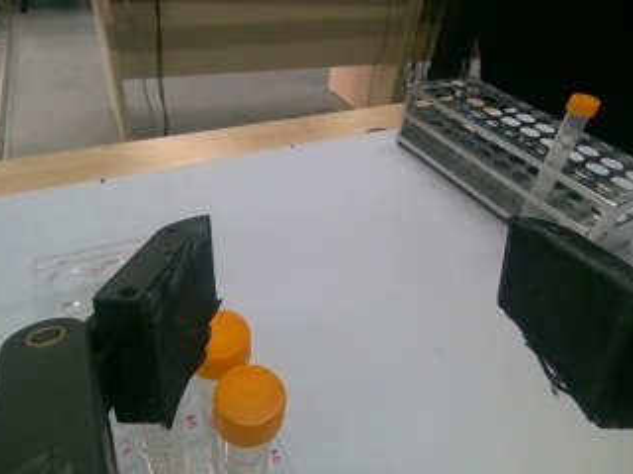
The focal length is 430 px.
**Less than 70 centimetres from the camera: is that where the point at (303, 311) is?
1: Yes
2: No**
1

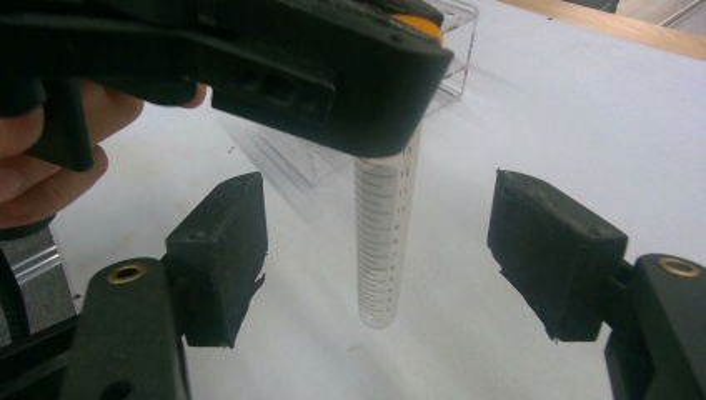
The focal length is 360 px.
**Less than 10 centimetres from the camera: is that where the point at (227, 120) is?
1: No
2: Yes**
1

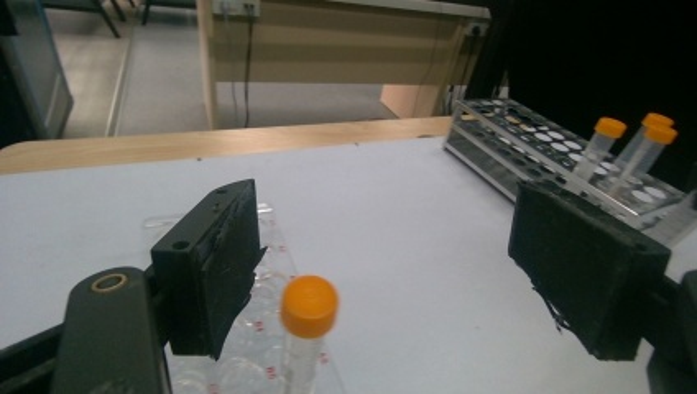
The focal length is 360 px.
**Less than 67 centimetres from the camera: is that where the point at (485, 84) is?
1: Yes
2: No**
2

